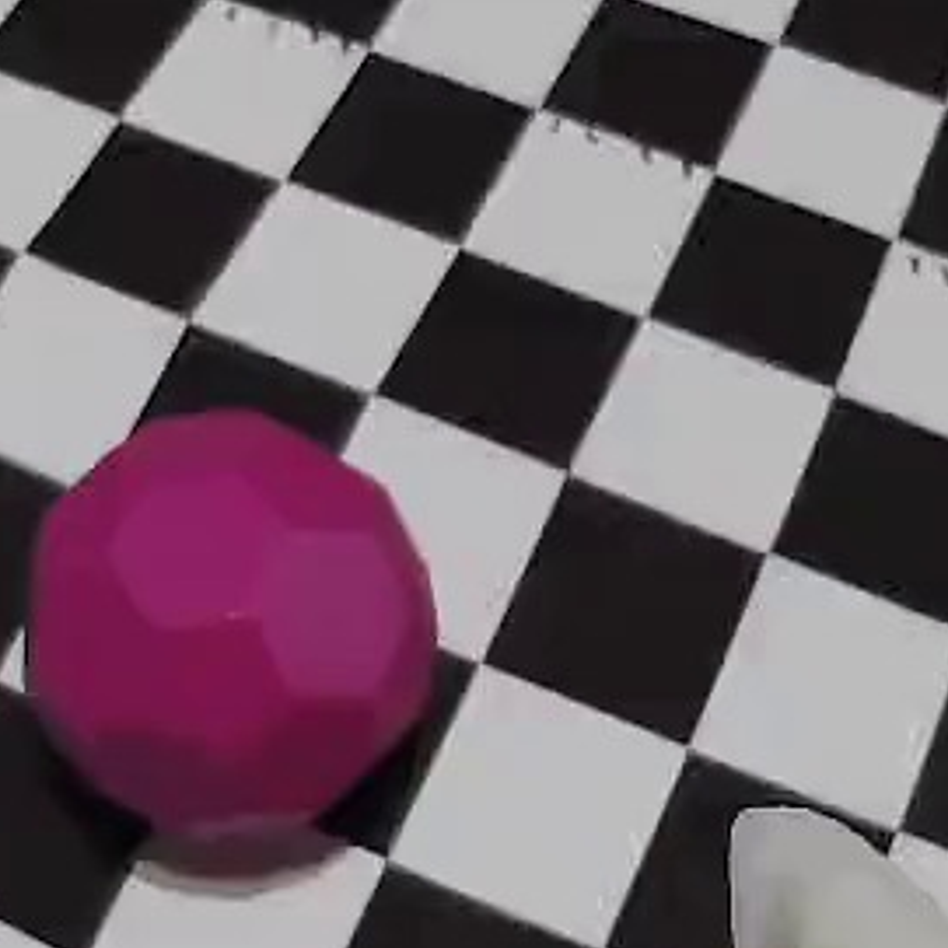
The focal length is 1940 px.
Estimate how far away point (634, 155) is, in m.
0.20
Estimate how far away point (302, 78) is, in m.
0.20
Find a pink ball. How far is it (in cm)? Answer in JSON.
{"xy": [232, 631], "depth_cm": 13.9}
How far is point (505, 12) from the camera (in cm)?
20.5
